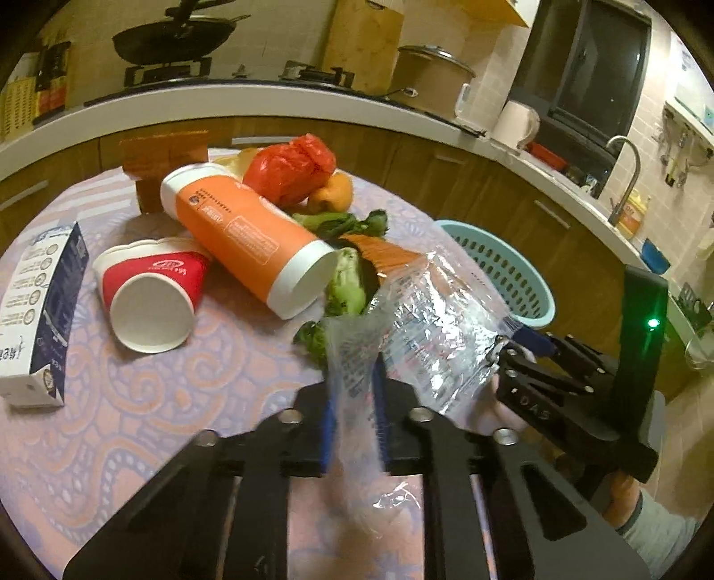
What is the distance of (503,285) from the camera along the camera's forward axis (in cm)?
52.8

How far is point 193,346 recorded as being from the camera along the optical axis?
0.450 ft

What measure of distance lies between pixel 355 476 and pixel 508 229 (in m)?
0.922

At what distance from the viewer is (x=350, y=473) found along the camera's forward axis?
0.114 meters

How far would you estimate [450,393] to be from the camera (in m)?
0.150

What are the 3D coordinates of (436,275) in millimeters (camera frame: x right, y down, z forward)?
(56, -14, 188)

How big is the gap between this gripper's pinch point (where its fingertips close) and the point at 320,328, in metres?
0.033

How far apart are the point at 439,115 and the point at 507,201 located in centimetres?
36.4

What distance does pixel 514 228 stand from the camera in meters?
0.792

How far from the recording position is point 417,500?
11.2 cm

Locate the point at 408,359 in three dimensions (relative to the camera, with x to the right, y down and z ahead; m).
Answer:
(0.029, 0.035, 0.147)

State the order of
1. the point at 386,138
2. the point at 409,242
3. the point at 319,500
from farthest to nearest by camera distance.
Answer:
the point at 386,138, the point at 409,242, the point at 319,500

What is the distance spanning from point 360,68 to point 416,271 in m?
1.041

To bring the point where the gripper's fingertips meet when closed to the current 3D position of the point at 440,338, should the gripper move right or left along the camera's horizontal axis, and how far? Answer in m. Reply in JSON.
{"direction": "right", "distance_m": 0.053}

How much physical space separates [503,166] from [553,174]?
510mm

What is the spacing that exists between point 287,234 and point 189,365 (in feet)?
0.305

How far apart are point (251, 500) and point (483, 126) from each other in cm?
161.0

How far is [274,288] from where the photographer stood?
142mm

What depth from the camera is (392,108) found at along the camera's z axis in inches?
18.00

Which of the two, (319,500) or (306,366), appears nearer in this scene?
(319,500)

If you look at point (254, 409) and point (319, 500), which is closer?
point (319, 500)

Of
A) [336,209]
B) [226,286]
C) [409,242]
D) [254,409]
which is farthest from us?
[409,242]

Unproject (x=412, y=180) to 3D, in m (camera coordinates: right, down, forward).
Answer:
(0.144, -0.300, 0.662)

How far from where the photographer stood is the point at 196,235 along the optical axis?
5.79 inches

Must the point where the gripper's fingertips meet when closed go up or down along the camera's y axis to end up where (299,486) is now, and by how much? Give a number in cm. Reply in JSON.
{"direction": "down", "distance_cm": 5.5}

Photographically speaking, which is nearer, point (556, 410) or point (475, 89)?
point (556, 410)

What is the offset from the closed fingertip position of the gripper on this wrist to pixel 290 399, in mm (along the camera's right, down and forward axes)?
(-35, 21, 6)
